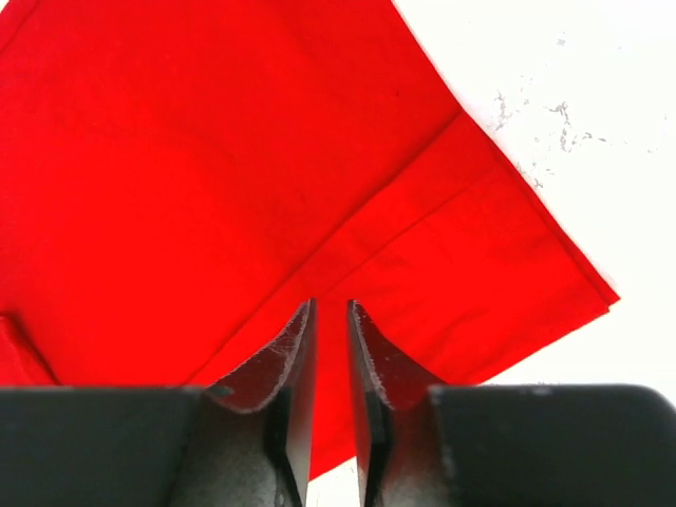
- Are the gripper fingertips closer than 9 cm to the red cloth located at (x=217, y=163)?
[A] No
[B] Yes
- A
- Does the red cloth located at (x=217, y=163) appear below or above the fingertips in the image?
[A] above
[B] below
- A
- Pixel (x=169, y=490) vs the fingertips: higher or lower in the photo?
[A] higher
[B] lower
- B
